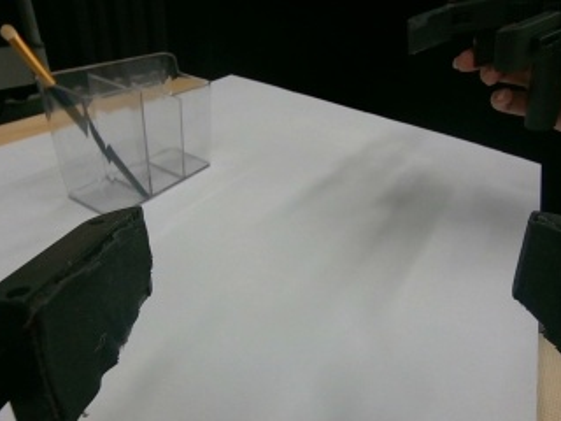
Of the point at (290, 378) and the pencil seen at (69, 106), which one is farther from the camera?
the pencil seen at (69, 106)
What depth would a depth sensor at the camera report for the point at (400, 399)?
~0.207 m
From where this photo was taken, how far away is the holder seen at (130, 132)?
~0.298 m
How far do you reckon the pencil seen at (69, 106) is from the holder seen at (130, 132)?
~0.044 m
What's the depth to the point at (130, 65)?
~0.342 m
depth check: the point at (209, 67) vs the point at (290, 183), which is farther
the point at (209, 67)
